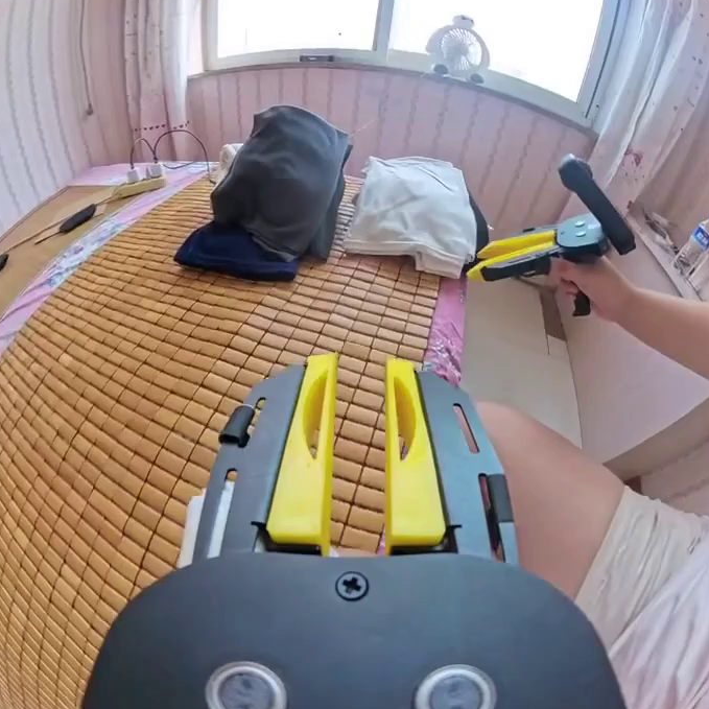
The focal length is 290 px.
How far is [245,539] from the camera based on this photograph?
0.056 metres

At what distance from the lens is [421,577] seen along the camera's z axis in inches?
1.78

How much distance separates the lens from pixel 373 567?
0.156 feet

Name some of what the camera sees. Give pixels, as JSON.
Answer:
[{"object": "navy garment", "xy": [235, 253]}, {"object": "fan", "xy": [458, 49]}, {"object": "power strip", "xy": [139, 179]}, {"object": "bamboo mat", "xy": [120, 429]}]

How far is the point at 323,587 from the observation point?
4.4 centimetres

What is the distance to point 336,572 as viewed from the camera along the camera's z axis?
47 millimetres

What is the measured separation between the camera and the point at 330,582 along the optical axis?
0.045 m
